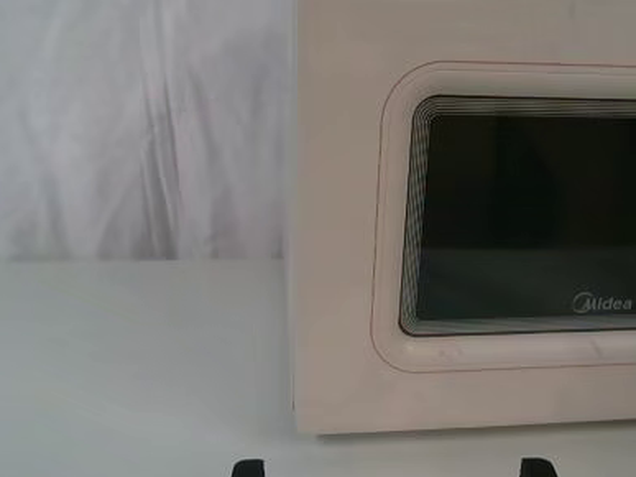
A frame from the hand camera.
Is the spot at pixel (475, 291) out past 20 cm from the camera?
Yes

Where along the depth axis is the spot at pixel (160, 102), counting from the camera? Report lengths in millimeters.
I'd estimate 652 mm.

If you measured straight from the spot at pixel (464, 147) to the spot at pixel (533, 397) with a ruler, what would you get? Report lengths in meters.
The distance is about 0.156 m.

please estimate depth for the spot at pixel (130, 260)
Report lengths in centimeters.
Its depth is about 70.2 cm.

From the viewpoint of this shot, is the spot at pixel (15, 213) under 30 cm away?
No

